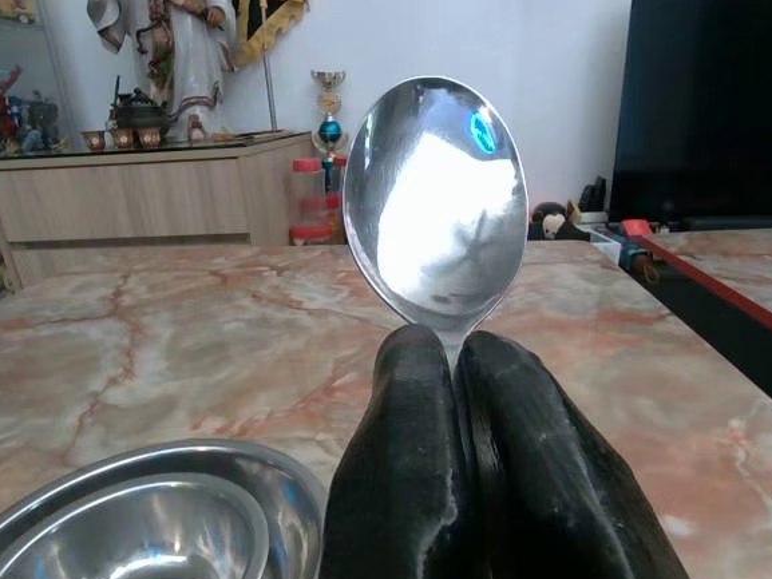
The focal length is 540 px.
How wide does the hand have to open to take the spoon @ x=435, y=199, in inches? 1.8 in
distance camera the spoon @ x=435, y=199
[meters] 0.120 m
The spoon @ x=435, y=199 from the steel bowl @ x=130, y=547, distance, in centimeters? 22.9 cm
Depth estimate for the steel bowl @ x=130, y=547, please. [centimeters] 25.0 cm
